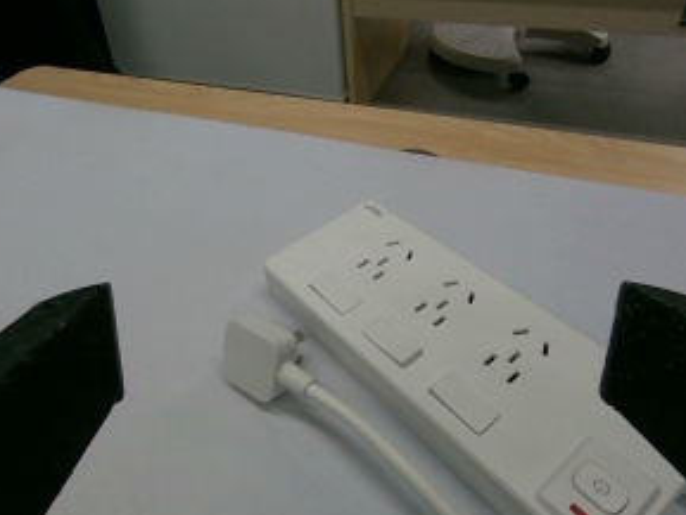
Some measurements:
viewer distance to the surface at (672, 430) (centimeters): 8.2
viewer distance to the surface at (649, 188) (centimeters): 39.7
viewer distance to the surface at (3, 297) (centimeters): 32.3
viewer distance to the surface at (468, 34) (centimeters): 185.6
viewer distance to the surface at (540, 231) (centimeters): 33.9
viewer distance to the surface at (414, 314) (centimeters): 26.4
